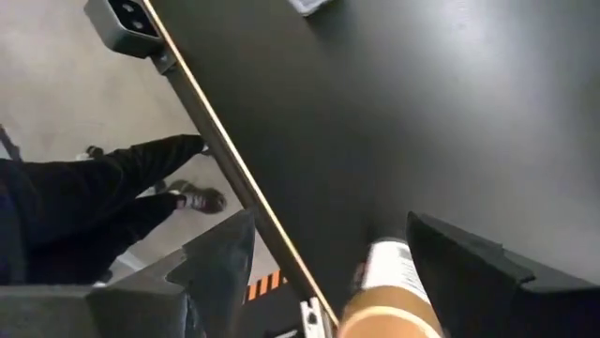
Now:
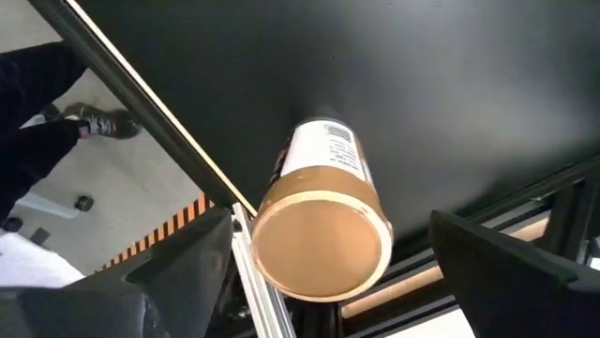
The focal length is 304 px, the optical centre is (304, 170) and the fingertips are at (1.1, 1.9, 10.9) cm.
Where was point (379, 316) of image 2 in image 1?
out of view
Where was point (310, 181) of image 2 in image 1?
[385, 299]
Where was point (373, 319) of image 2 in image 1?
out of view
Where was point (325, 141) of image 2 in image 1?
[398, 263]
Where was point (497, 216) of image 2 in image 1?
out of view
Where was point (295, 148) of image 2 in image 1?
[373, 265]
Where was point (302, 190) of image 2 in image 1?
[378, 305]
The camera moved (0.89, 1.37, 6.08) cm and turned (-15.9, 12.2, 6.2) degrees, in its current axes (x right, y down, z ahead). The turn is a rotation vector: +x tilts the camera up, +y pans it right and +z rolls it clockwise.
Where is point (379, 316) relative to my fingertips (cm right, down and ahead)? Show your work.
Same point in image 1: out of view, so can't triangulate
Estimated depth ≈ 27.6 cm
Right of the camera = (x − centre x) × depth / focal length = (379 − 304) × 27.6 / 304 = 6.8 cm
Down from the camera = (y − centre y) × depth / focal length = (316 − 170) × 27.6 / 304 = 13.3 cm
Offset = (right, down, depth) − fingertips = (6.8, 13.3, 27.6) − (1.1, 1.9, 10.9) = (5.7, 11.4, 16.7) cm
If I closed now, would that point be between the fingertips? no
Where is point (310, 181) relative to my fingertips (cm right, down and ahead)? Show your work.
Same point in image 1: (385, 299)
Lens distortion: small
With the camera's turn undone = (385, 299) rotated by (15.9, -12.2, -6.2) degrees = (323, 200)
Disparity in y = 200 − 181 = 19 px
Pixels from centre = 200 − 170 = 30 px
Depth = (focal length × move down − pixels from centre × move ahead) / disparity = (304 × 1.37 − 30 × 6.08) / 19 = (416.48 − 182.4) / 19 = 234.08 / 19 = 12.3 cm
Right of the camera = (x − centre x) × depth / focal length = (310 − 304) × 12.3 / 304 = 0.2 cm
Down from the camera = (y − centre y) × depth / focal length = (181 − 170) × 12.3 / 304 = 0.4 cm
Offset = (right, down, depth) − fingertips = (0.2, 0.4, 12.3) − (1.1, 1.9, 10.9) = (-0.9, -1.5, 1.4) cm
If I closed now, would that point be between the fingertips? no
